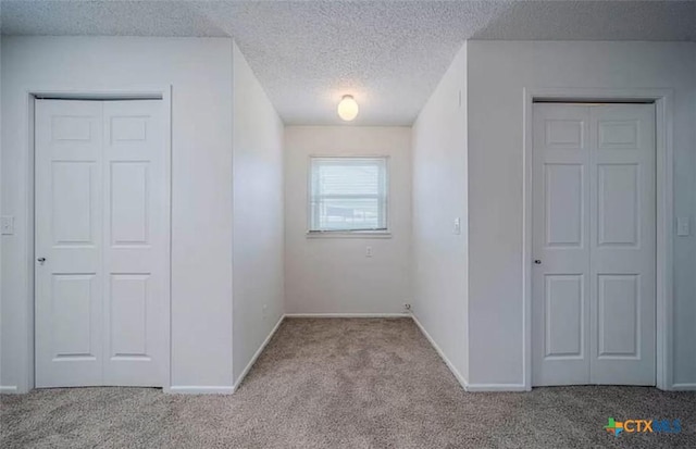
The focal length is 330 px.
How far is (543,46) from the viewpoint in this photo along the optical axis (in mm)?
2389

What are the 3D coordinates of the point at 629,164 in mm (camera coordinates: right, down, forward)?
(2088, -444, 2443)

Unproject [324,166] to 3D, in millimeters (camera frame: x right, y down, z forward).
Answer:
(-311, -767, 4379)

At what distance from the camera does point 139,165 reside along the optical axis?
7.89ft

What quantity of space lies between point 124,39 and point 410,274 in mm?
3711

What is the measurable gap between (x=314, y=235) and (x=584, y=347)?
118 inches

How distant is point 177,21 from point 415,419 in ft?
9.74

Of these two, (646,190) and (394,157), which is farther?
(394,157)

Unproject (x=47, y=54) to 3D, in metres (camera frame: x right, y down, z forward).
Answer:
(-2.15, -1.21, 2.35)

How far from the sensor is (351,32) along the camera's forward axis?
7.38 feet

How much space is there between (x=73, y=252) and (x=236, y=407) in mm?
1625

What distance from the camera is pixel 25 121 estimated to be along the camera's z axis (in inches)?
92.4

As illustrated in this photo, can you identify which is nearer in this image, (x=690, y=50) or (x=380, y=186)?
(x=690, y=50)

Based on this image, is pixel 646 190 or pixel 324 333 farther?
pixel 324 333

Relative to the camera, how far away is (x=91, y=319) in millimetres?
2396

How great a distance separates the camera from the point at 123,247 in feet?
7.88

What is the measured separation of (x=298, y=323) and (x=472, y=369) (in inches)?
89.1

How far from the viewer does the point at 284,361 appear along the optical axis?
2.90m

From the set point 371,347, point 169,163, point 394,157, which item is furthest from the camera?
point 394,157

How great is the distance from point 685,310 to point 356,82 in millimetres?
3132

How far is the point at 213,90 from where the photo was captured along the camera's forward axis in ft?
7.72

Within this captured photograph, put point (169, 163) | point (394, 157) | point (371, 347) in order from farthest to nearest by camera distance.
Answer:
1. point (394, 157)
2. point (371, 347)
3. point (169, 163)

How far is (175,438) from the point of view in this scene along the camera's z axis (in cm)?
185
